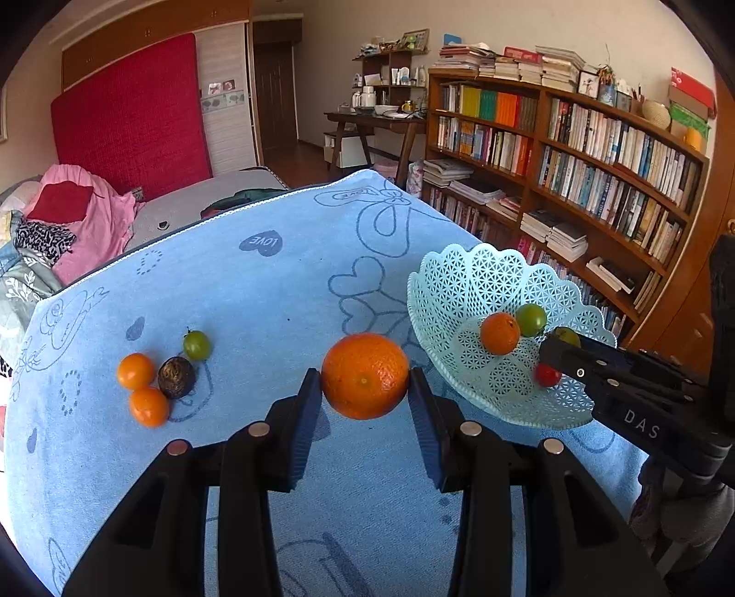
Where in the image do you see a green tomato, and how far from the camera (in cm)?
(196,345), 23.4 cm

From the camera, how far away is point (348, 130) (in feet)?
8.228

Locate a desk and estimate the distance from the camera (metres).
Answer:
[377,120], 1.669 metres

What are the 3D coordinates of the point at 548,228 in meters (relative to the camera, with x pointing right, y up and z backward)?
(0.901, 0.365, -1.143)

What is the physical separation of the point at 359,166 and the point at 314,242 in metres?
2.786

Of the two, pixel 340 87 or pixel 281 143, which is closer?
pixel 340 87

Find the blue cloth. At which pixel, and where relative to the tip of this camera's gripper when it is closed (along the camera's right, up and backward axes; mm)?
[257,294], offset (-124, 45, -182)

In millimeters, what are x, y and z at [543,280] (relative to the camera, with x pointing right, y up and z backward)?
(207, 26, -279)

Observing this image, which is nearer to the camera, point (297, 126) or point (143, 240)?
point (143, 240)

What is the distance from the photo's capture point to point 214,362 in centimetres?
24.5

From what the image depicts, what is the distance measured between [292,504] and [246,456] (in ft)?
0.466

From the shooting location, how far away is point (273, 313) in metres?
0.292

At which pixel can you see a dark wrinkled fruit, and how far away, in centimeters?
(176, 377), 20.7 centimeters

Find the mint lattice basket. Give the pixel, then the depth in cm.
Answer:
(464,280), 29.1 cm

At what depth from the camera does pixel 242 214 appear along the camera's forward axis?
1.550 ft

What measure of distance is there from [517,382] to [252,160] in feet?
11.712

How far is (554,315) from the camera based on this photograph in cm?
26.6

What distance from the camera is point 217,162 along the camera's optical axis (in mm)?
2636

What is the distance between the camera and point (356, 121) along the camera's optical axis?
1920 millimetres

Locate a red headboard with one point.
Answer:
(133, 115)

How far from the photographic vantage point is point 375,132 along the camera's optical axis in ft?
8.356

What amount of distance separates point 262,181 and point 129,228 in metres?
0.973

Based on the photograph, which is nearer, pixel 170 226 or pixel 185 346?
pixel 185 346
